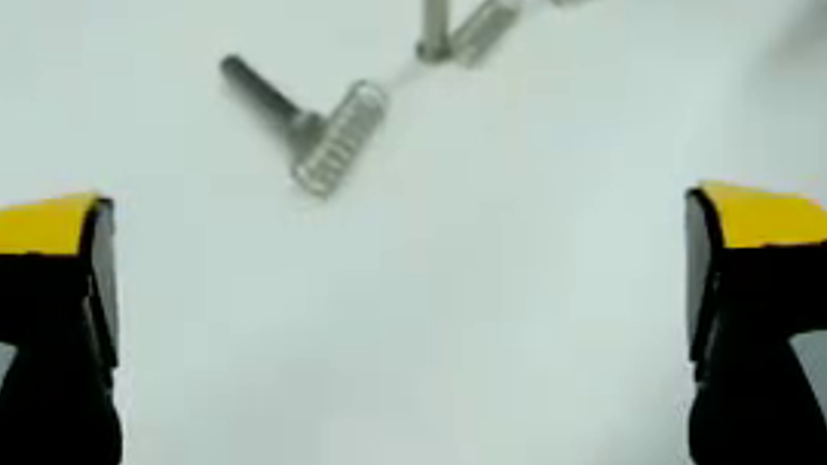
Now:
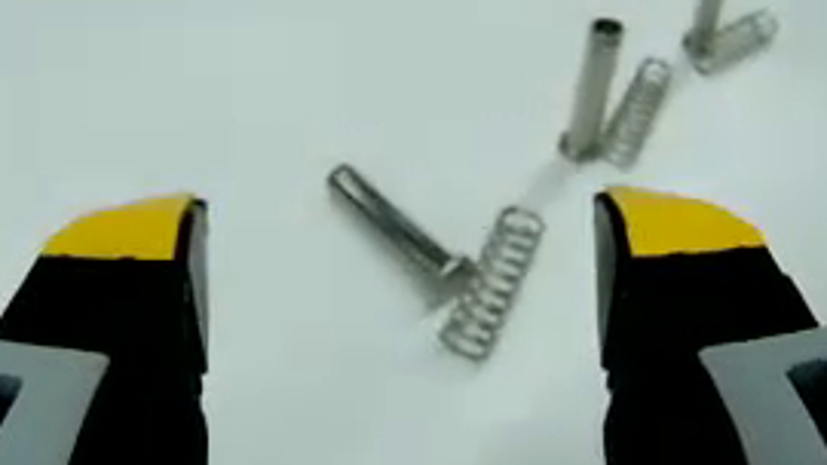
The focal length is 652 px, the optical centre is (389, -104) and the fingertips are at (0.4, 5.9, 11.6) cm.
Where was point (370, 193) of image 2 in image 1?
[249, 71]
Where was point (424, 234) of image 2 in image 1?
[286, 99]
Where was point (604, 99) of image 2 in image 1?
[448, 6]
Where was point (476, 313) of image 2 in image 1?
[327, 163]
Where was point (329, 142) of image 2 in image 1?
[225, 47]
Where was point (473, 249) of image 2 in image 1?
[324, 109]
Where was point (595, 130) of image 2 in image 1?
[443, 35]
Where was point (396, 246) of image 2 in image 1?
[269, 112]
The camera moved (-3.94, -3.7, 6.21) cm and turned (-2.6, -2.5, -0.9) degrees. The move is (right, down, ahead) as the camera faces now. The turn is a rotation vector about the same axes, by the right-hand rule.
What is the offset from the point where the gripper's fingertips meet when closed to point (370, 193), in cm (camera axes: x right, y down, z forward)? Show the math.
Same point in image 1: (249, 71)
Lens distortion: too large to triangulate
Depth by eye ≈ 19.2 cm
Right of the camera ≈ -0.6 cm
Down from the camera ≈ 9.5 cm
From the fingertips = (right, down, depth) − fingertips = (-0.6, 9.5, 19.2) − (0.4, 5.9, 11.6) = (-1.0, 3.6, 7.6) cm
Between the fingers? no
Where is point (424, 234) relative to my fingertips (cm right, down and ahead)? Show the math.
Same point in image 1: (286, 99)
Lens distortion: too large to triangulate
Depth by eye ≈ 17.7 cm
Right of the camera ≈ 1.1 cm
Down from the camera ≈ 10.2 cm
From the fingertips = (right, down, depth) − fingertips = (1.1, 10.2, 17.7) − (0.4, 5.9, 11.6) = (0.7, 4.3, 6.1) cm
Between the fingers? no
